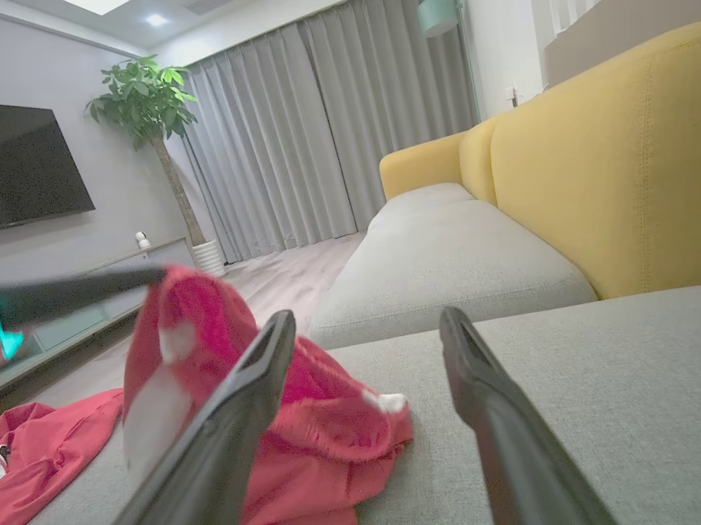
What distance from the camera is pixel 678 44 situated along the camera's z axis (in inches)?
18.17

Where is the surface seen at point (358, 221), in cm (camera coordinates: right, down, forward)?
(8.5, -44.3, 396.0)

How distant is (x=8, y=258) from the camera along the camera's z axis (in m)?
2.146

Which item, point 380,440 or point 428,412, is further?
point 428,412

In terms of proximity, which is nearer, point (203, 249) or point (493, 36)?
point (493, 36)

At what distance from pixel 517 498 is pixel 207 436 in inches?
2.23

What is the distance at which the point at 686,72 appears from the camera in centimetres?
44.9

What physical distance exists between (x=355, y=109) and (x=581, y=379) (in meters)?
3.729

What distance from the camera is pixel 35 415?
460 millimetres

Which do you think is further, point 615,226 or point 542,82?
point 542,82

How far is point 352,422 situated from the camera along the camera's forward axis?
0.246 m

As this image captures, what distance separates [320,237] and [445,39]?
7.331ft

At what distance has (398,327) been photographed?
664 mm

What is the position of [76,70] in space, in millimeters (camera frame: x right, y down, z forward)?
(-2099, -1473, 2859)

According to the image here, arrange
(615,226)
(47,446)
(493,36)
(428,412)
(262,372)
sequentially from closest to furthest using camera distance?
(262,372)
(428,412)
(47,446)
(615,226)
(493,36)

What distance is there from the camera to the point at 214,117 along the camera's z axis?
391.2 centimetres

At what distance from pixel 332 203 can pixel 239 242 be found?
1210 mm

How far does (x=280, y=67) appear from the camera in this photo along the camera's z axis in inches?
144.60

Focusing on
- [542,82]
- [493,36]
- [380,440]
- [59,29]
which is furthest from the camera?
[59,29]

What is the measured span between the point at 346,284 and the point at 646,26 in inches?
38.19

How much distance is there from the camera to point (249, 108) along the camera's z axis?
150.73 inches

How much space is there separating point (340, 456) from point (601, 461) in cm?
17.2

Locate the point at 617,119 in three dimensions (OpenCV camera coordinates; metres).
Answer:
(0.392, -0.211, 0.523)
